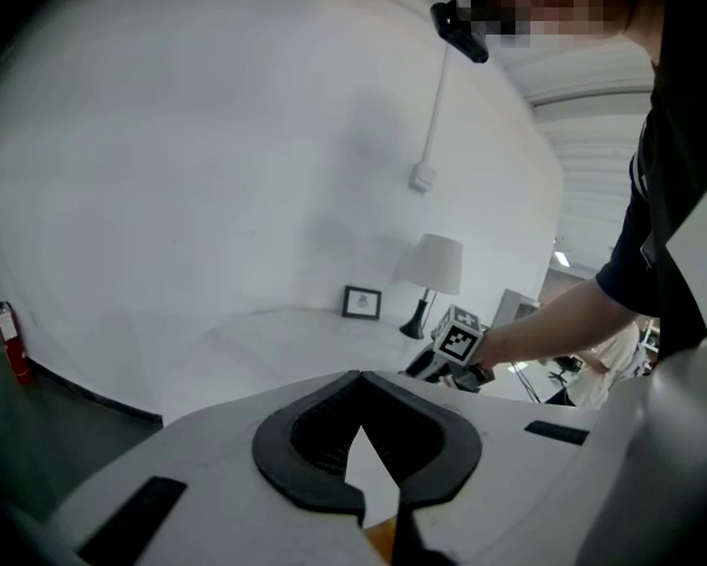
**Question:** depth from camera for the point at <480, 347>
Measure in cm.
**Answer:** about 28.5 centimetres

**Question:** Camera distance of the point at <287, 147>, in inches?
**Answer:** about 19.1 inches

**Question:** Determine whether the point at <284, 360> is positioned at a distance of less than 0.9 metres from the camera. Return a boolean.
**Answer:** true

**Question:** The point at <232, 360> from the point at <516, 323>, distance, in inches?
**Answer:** about 20.7 inches

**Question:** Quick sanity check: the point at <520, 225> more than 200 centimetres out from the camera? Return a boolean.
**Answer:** false

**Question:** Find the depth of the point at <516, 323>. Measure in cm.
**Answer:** about 26.1 centimetres

